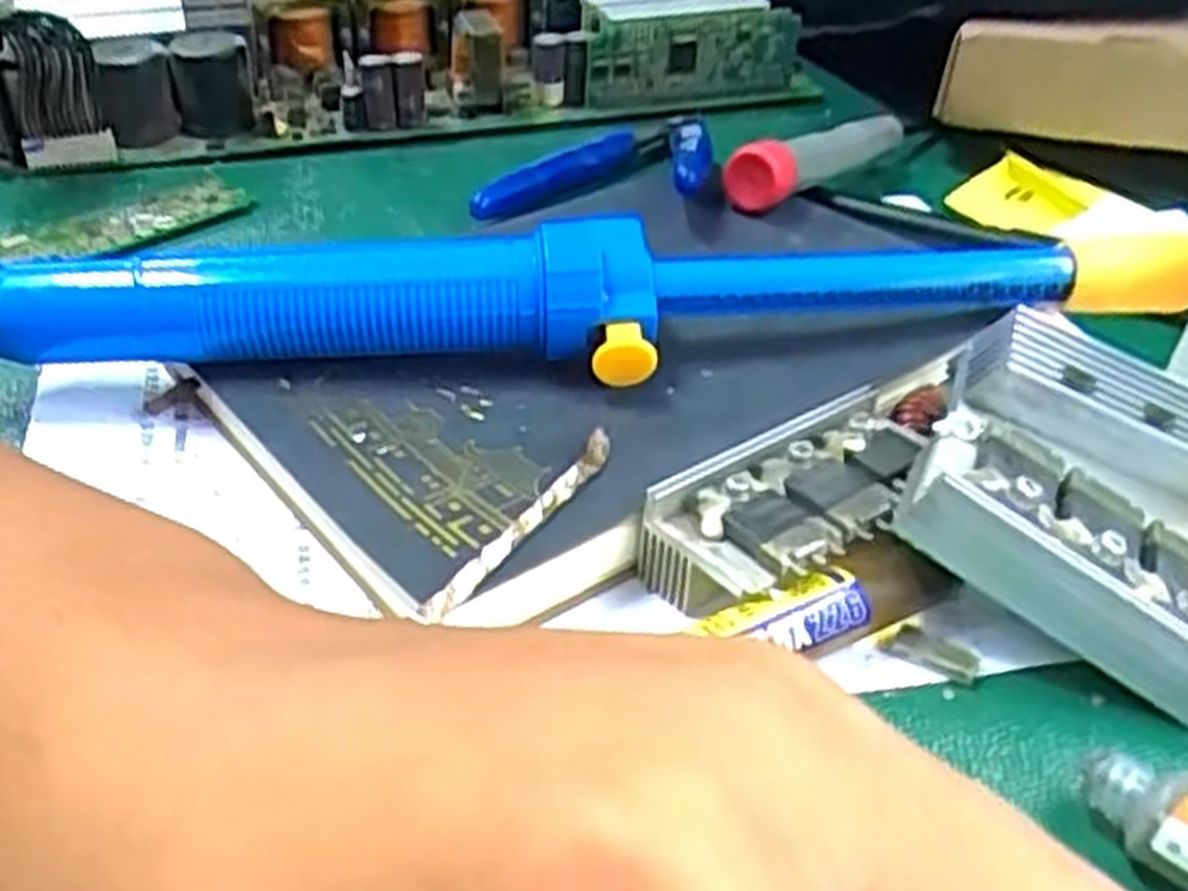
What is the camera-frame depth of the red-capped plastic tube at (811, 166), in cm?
36.8
